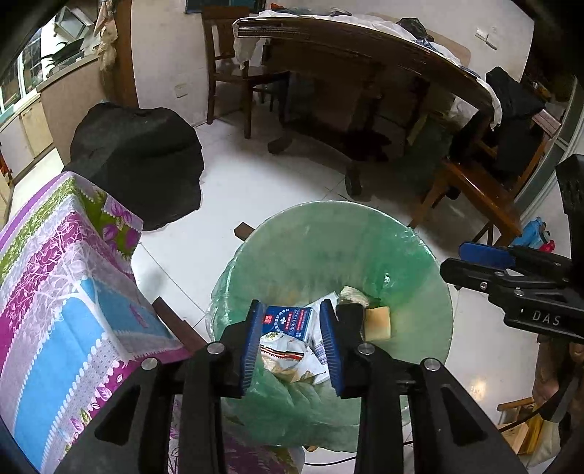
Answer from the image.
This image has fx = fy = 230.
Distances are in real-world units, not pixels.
Query: how far between pixel x=233, y=160 and pixel x=192, y=341
Result: 97.0 cm
Query: how far between pixel x=347, y=390 and pixel x=118, y=174
Result: 98.5 cm
Query: how far between pixel x=239, y=202 and pixel x=154, y=330
Result: 73.3 cm
Query: Say the depth of pixel x=192, y=341.
Result: 38.7 cm
Query: Along the viewing direction, how far away is pixel x=347, y=390?
Result: 6.2 cm
Query: I'd like to know which is nearer the camera: pixel x=118, y=174 or pixel x=233, y=160.
Result: pixel x=118, y=174
